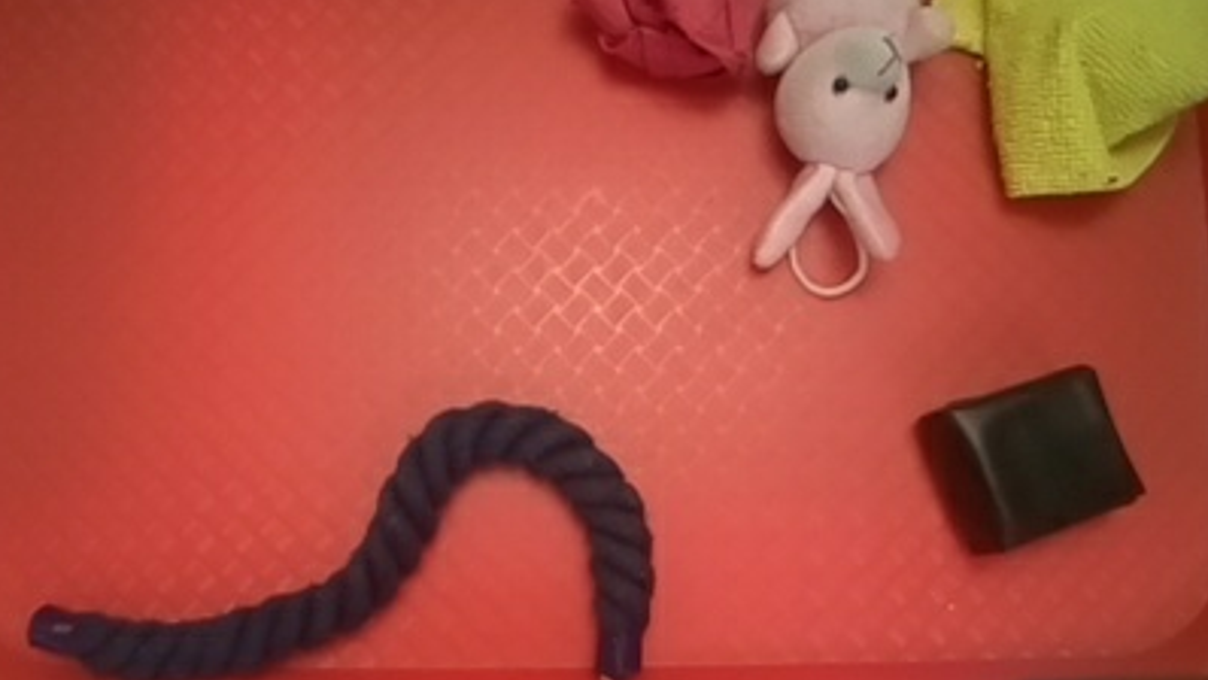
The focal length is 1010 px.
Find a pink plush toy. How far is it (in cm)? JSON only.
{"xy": [854, 25], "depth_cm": 26.9}
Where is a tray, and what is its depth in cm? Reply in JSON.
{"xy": [271, 162], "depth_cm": 29.3}
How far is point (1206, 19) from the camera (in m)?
0.27
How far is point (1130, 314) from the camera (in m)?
0.30
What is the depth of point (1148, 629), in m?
0.29
